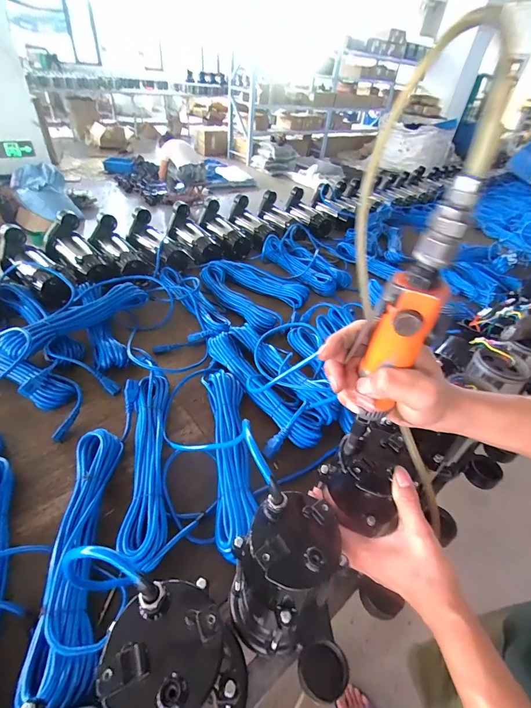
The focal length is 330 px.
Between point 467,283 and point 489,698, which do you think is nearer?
point 489,698

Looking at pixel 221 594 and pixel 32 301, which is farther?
pixel 32 301

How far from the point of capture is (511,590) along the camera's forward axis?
1195 mm

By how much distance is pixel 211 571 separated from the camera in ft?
1.552

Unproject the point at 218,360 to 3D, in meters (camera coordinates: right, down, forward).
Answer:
(-0.110, 0.014, 0.775)

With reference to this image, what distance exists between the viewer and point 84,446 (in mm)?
545

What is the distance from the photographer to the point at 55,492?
54.4 centimetres

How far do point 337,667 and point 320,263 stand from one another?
1.043 meters

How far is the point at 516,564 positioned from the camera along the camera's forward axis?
121.6 centimetres

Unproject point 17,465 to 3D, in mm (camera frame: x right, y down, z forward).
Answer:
(-433, 195, 575)

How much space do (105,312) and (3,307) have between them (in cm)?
25.8

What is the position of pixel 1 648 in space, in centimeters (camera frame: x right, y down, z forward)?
(-31.5, 35.1, 39.3)

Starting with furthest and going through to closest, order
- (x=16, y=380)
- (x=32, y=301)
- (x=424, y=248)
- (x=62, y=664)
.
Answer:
1. (x=424, y=248)
2. (x=32, y=301)
3. (x=16, y=380)
4. (x=62, y=664)

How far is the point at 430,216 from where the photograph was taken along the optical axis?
1.797m

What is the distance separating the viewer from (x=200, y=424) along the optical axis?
25.91 inches

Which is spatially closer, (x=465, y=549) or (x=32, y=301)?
(x=32, y=301)

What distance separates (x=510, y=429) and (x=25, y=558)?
2.031 ft

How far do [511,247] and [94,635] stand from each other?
1.902m

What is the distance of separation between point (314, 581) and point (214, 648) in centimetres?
9.0

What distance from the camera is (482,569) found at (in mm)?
1238

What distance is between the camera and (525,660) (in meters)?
0.349

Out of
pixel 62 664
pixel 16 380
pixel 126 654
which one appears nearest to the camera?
pixel 126 654

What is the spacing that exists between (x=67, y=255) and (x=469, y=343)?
44.18 inches
